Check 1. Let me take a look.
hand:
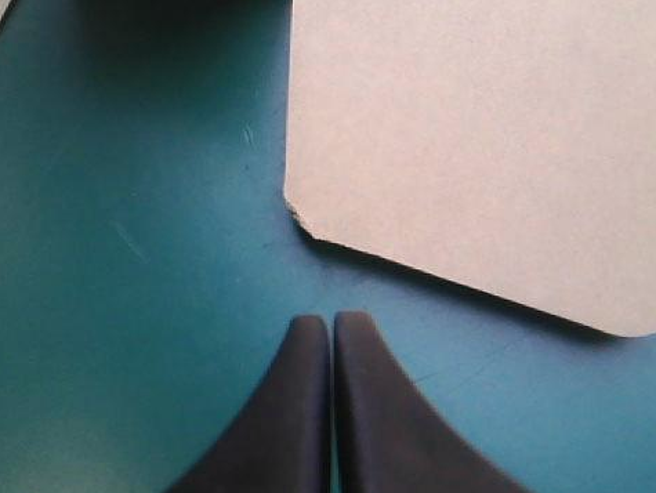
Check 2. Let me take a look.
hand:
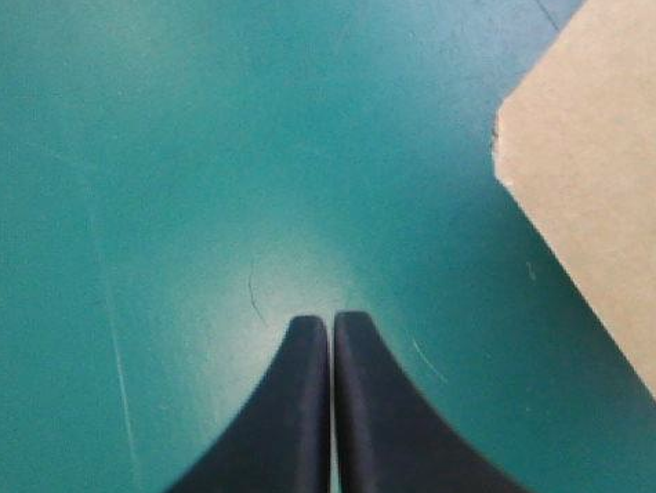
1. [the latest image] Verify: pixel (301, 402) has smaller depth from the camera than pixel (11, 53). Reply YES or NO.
YES.
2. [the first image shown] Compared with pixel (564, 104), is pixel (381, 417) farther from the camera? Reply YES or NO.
NO.
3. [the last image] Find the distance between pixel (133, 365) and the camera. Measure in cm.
Pixel (133, 365) sits about 31.2 cm away.
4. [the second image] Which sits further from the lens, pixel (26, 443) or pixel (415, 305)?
Pixel (26, 443).
